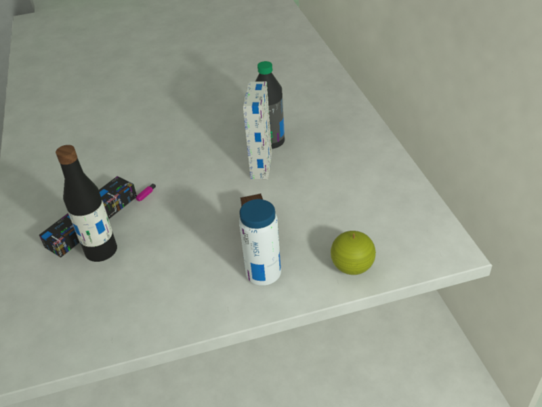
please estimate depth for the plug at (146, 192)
~1.216 meters
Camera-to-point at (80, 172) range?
~0.990 meters
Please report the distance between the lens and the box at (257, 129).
~1.158 meters
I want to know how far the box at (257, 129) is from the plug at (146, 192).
~0.262 meters
